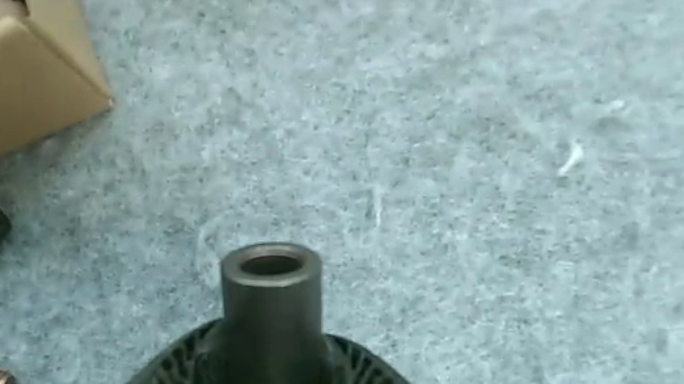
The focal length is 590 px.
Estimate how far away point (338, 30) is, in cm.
19.0
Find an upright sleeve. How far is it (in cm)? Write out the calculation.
Location: (271, 300)
Edge pixels: (208, 353), (325, 337)
Size in the image = √((325 - 208)² + (353 - 337)²) = 118 px
Actual size ≈ 2.2 cm
Depth = focal length · actual size / size in the image = 590 · 2.2 / 118 = 11.0 cm
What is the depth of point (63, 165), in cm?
19.3
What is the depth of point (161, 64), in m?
0.195
